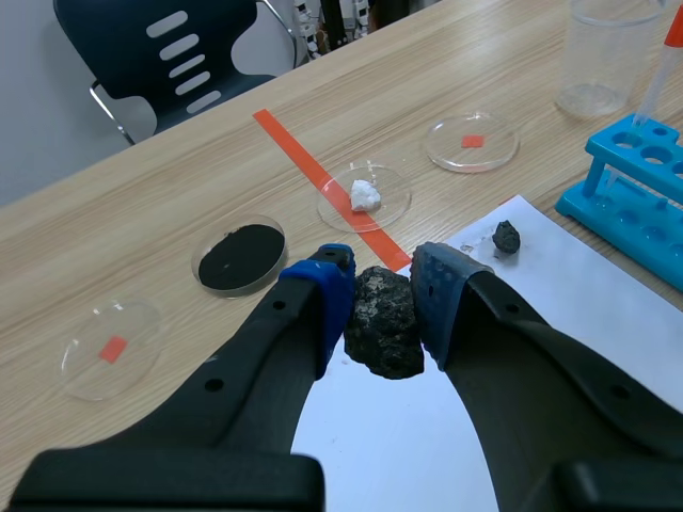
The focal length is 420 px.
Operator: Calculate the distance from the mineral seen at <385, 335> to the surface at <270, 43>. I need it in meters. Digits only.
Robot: 1.394
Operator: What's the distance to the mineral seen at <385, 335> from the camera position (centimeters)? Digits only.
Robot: 13.4
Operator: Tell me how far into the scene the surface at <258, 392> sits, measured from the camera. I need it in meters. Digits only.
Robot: 0.079
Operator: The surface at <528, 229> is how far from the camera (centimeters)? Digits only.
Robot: 34.8
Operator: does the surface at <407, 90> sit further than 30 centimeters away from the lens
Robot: Yes
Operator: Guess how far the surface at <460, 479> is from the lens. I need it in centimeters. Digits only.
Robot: 24.7
